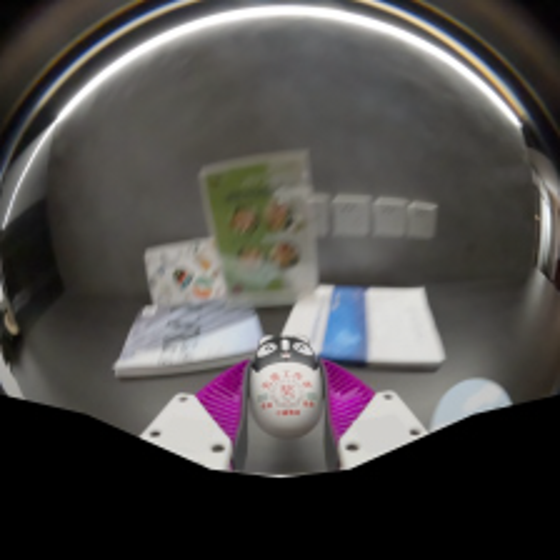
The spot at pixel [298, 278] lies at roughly 479 millimeters from the camera.
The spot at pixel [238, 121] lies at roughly 400 millimeters from the camera.
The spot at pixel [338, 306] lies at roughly 449 millimeters from the camera.
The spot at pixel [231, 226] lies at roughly 435 millimeters from the camera.
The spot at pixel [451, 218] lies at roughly 464 millimeters from the camera.
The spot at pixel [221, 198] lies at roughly 410 millimeters from the camera.
